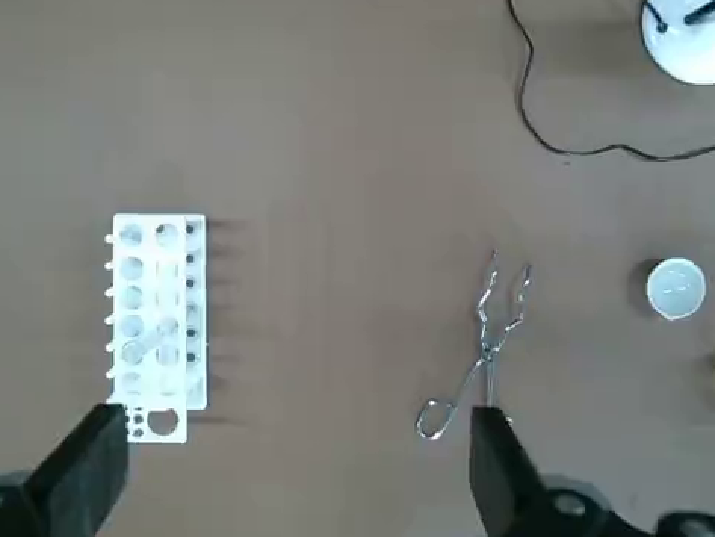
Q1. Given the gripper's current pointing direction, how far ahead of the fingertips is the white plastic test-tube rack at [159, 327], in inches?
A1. 16

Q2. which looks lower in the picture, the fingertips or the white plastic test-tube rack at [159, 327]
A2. the fingertips

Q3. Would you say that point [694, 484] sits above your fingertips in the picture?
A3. no

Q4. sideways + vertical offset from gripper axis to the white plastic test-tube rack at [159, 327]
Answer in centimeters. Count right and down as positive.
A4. (-17, 10)

